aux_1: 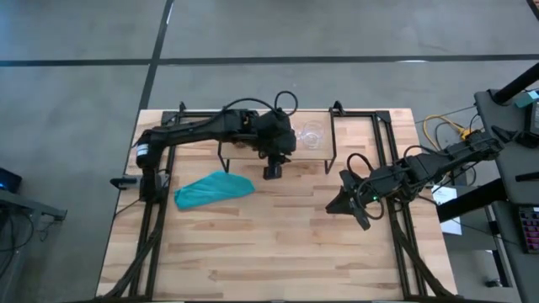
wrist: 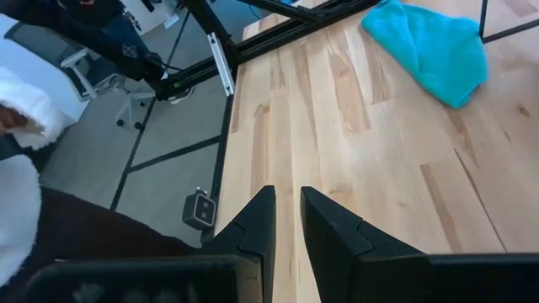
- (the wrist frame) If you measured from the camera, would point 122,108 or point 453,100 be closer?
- point 453,100
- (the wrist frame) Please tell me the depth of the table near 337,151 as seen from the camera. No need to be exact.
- 427 millimetres
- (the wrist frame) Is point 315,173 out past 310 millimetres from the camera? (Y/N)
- Y
